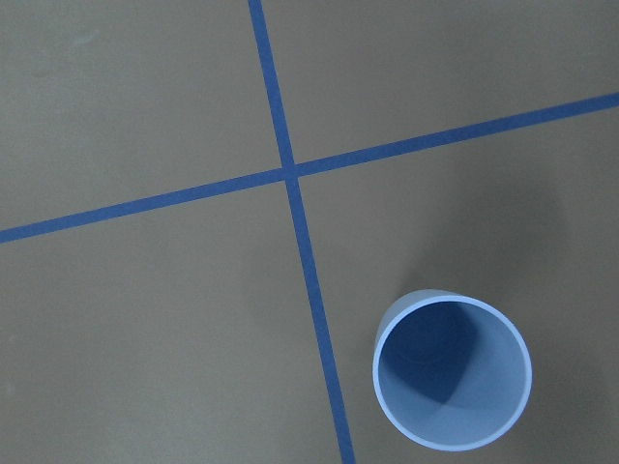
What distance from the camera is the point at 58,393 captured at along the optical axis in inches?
14.53

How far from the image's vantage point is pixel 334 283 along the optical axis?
34.4 cm

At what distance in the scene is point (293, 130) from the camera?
0.345 m

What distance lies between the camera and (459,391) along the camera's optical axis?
0.286m

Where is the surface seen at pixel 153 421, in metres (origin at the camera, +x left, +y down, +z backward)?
(0.126, 0.151, -0.361)

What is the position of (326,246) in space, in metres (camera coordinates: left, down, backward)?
(-0.013, 0.009, -0.344)

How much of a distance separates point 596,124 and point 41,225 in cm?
43.6

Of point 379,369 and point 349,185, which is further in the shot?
point 349,185

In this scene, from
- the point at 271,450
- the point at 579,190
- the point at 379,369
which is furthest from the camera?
the point at 271,450

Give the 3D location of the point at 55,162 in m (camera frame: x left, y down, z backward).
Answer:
(0.207, -0.058, -0.365)

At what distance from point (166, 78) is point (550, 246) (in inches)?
12.55

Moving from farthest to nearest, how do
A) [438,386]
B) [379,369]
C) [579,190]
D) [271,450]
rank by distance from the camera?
[271,450] > [579,190] > [438,386] > [379,369]

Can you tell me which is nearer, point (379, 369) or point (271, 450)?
point (379, 369)

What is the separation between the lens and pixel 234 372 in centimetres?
35.3

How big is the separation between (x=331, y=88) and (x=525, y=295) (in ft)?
0.693

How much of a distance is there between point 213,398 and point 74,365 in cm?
11.9

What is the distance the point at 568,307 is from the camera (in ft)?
1.069

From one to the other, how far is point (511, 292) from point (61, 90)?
387 mm

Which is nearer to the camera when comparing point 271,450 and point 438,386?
point 438,386

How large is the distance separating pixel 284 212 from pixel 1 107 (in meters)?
0.253

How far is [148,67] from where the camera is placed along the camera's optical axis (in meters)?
0.357

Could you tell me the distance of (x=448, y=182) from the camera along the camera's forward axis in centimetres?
33.4

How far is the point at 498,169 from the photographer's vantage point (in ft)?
1.083
